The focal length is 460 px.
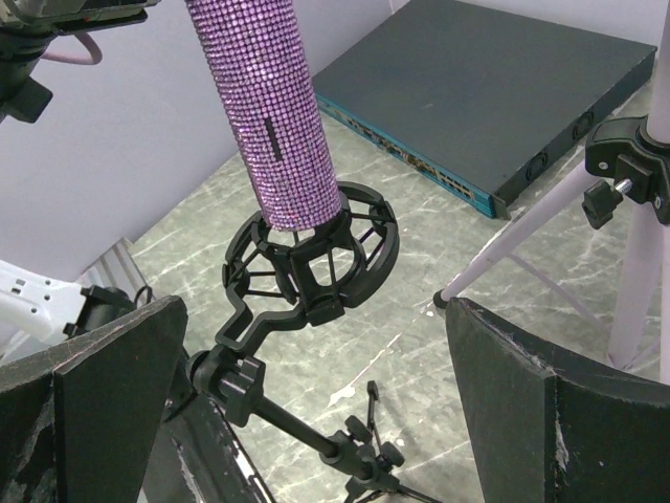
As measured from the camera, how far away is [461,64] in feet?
2.213

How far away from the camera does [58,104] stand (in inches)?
26.34

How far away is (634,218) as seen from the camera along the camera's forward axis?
0.805ft

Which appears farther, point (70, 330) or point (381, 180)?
point (381, 180)

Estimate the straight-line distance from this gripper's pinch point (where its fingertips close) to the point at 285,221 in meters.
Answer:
0.061

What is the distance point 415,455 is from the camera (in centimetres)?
43.8

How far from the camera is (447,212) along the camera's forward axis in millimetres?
587

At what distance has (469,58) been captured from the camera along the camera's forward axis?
2.217 feet

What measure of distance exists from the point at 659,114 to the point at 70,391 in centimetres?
23.0

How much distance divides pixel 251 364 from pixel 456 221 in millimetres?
434

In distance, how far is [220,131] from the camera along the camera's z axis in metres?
0.838

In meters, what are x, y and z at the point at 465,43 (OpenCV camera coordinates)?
(0.202, -0.322, 0.700)

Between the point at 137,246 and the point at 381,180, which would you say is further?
the point at 137,246

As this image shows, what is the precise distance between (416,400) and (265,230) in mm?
309

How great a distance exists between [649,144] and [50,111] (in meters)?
0.751

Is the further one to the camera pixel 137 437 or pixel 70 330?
pixel 70 330

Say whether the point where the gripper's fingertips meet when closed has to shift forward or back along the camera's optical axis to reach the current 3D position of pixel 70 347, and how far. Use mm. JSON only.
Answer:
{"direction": "back", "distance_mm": 51}

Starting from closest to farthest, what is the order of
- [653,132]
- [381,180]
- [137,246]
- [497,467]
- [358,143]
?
1. [497,467]
2. [653,132]
3. [381,180]
4. [358,143]
5. [137,246]

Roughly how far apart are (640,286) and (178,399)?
1.679 feet

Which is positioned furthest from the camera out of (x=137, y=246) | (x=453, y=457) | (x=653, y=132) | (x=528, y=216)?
(x=137, y=246)

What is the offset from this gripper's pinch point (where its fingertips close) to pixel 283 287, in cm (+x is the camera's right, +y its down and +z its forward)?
(-1.9, 0.0, 7.2)

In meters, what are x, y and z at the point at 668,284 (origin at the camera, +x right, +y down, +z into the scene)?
(0.156, 0.015, 0.211)

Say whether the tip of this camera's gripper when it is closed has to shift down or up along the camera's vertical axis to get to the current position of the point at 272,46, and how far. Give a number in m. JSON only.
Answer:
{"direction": "up", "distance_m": 0.092}

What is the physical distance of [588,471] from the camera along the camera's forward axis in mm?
68

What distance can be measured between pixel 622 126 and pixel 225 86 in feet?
0.602

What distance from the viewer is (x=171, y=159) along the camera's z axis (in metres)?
0.811

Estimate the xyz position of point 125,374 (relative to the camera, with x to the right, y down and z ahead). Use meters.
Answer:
(-0.050, 0.029, 0.107)
